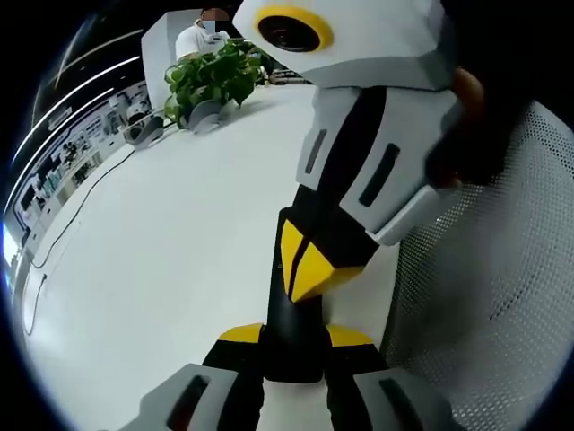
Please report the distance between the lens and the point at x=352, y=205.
about 70 mm
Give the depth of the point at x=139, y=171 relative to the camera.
about 314 mm
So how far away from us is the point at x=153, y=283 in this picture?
about 144 mm
